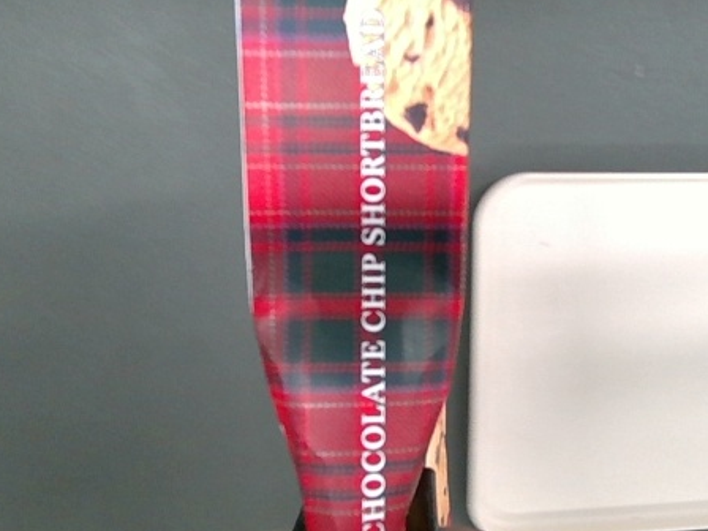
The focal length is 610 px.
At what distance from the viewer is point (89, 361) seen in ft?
1.351

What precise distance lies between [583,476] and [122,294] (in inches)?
13.47

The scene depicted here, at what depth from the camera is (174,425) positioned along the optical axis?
0.420 meters

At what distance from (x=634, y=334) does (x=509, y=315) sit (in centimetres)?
9.2

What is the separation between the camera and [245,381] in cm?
41.5

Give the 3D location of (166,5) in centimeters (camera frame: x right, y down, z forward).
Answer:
(-10.8, -15.1, 37.7)

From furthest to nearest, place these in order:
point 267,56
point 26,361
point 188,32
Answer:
1. point 26,361
2. point 188,32
3. point 267,56

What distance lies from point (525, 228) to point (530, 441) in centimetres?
15.2

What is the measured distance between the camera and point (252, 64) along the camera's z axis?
0.112 meters

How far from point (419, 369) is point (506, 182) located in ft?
0.977

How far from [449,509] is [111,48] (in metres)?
0.373

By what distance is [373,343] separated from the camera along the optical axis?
0.114 m

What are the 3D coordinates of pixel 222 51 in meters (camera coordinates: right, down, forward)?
(-0.078, -0.127, 0.381)

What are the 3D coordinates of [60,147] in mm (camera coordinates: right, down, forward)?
(-175, -70, 390)

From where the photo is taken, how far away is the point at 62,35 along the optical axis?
0.379 metres

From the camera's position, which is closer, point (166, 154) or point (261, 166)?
point (261, 166)

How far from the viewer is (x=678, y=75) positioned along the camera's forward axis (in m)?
0.384

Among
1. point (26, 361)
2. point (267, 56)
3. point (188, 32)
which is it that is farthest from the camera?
point (26, 361)

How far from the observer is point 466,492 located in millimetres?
429

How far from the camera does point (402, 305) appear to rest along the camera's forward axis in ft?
0.373

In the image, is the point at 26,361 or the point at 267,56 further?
the point at 26,361

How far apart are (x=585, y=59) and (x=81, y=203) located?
327 millimetres
